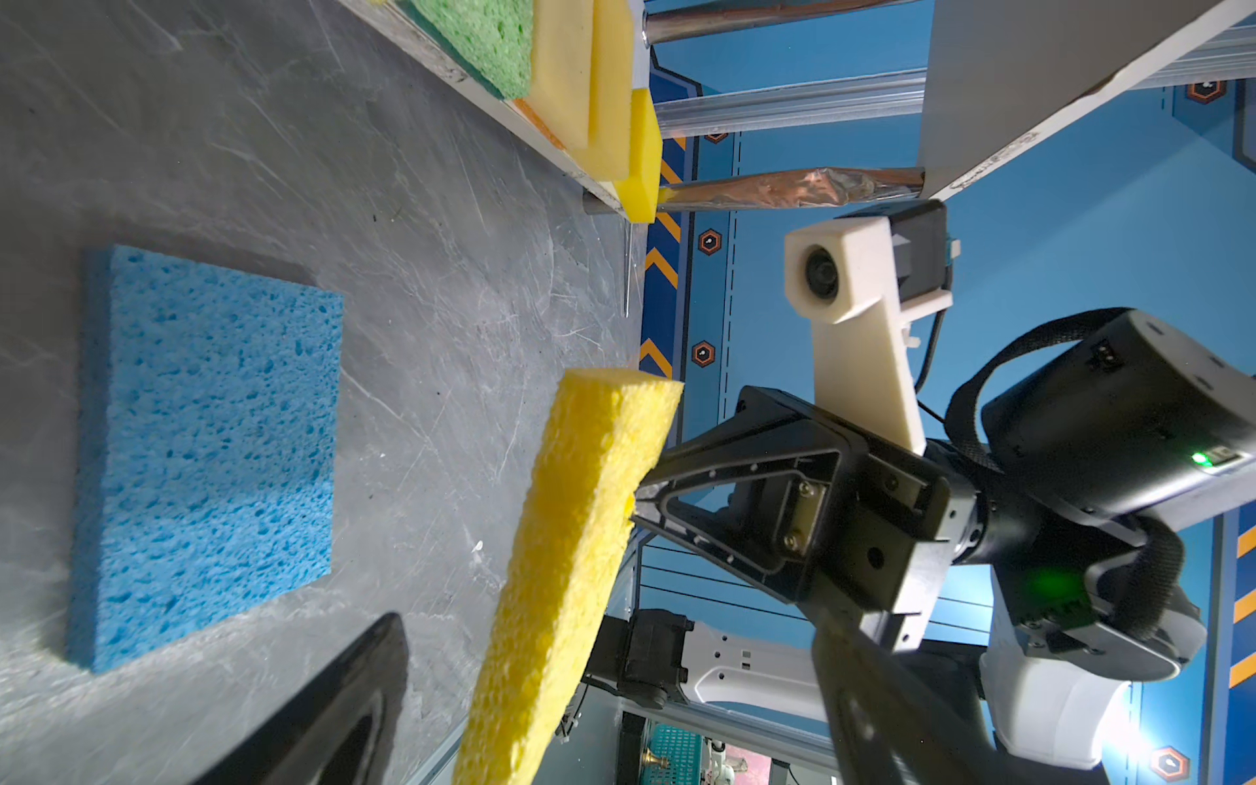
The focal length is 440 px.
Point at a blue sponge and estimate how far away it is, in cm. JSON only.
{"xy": [211, 347], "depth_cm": 15.3}
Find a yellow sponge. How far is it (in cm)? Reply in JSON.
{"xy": [643, 148], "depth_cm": 38.3}
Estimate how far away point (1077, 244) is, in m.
0.658
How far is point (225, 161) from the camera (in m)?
0.167
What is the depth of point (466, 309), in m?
0.311
